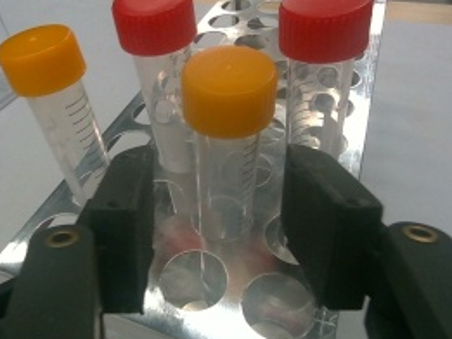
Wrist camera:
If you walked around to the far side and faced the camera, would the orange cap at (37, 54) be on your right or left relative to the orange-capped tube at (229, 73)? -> Right.
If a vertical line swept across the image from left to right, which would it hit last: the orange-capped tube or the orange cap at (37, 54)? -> The orange-capped tube.
